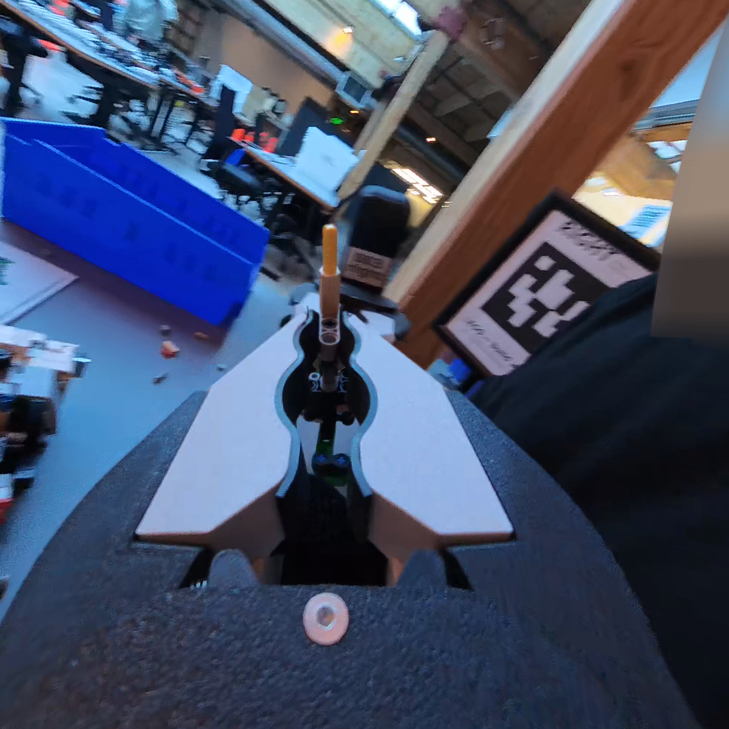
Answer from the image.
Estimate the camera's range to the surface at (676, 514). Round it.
I'd estimate 24 centimetres.
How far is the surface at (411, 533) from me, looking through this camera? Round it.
Around 7 centimetres.
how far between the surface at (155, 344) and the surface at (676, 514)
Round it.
~44 centimetres
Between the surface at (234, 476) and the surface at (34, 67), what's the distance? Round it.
Approximately 589 centimetres.
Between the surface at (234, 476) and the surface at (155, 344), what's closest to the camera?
The surface at (234, 476), it seems.
